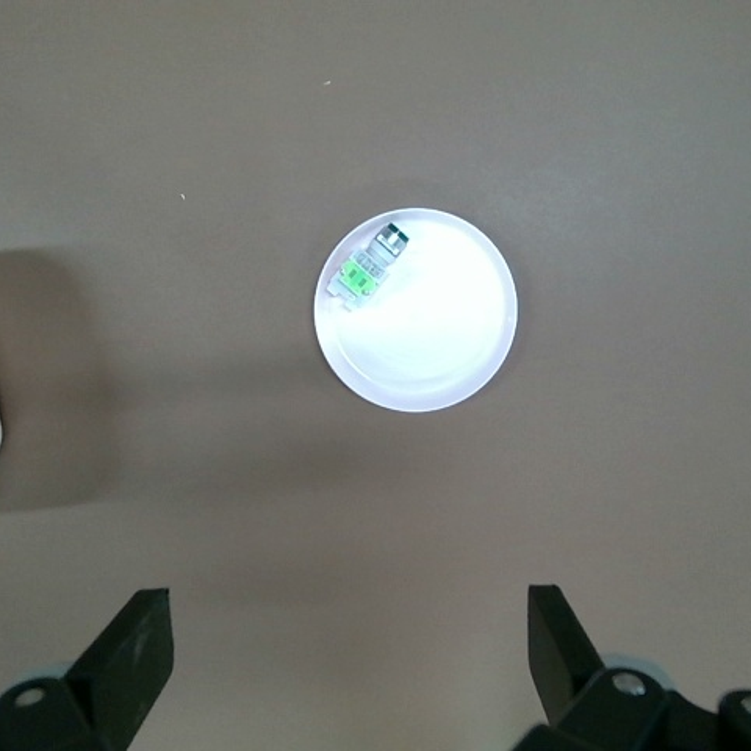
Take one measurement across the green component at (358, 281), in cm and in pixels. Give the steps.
Real span ≈ 3.4 cm
Edge pixels: (343, 265), (370, 293)
Apparent span = sqrt((370 - 343)^2 + (293 - 265)^2) = 39 px
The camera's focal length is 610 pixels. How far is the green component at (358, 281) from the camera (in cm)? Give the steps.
Distance = focal length * real span / apparent span = 610 * 3.4 / 39 = 53.2 cm
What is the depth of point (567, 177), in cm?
54.3
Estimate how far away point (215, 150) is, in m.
0.55
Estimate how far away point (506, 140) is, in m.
0.54
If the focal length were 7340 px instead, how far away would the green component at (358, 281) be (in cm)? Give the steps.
Distance = focal length * real span / apparent span = 7340 * 3.4 / 39 = 639.9 cm
